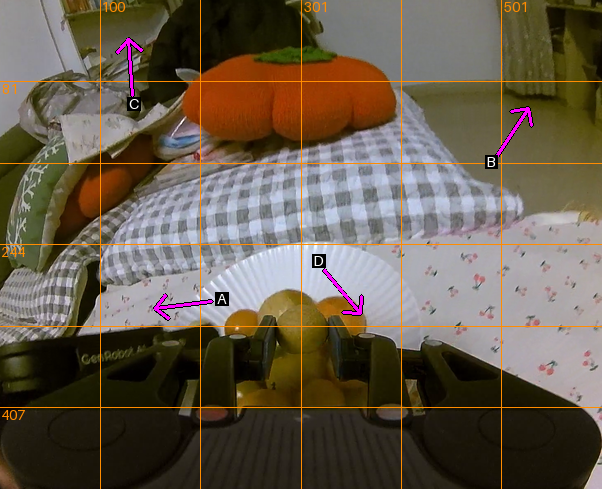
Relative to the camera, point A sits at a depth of 0.36 m.
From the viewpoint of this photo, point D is 0.22 m away.
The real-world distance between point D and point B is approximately 2.03 m.
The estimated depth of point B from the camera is 1.38 m.
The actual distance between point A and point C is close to 2.05 m.
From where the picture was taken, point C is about 1.45 m away.
